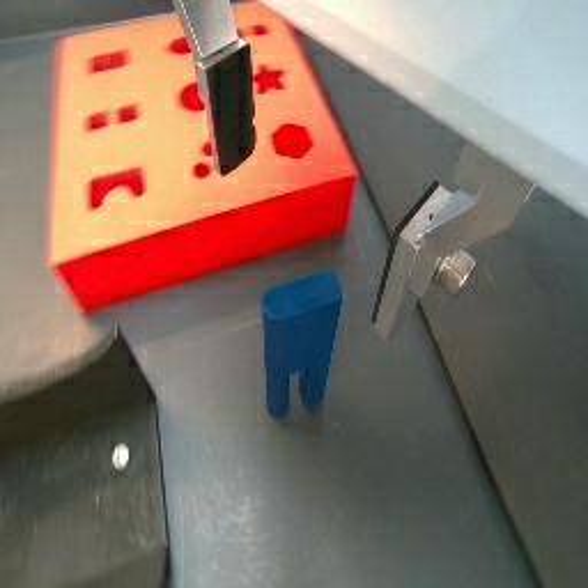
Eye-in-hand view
Relative to the camera, the point at (93, 81) sits at a depth of 32.8 cm.
The distance from the camera to the point at (210, 262) comes out to 29.2 cm.
The extra depth of the point at (47, 205) over the point at (200, 228) is 6.4 cm.
